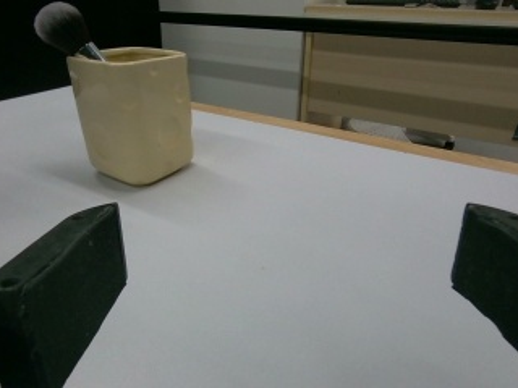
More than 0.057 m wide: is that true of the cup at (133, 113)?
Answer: yes
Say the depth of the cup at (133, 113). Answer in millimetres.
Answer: about 283 mm
